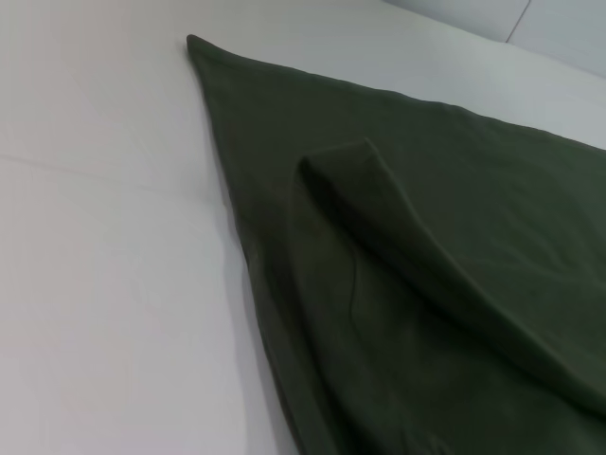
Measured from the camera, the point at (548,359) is twenty-eight centimetres away.
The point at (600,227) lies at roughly forty-five centimetres from the camera.
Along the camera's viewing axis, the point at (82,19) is forty-one centimetres out.
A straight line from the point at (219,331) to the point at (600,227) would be thirty-four centimetres long.
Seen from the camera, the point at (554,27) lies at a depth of eighty-six centimetres.
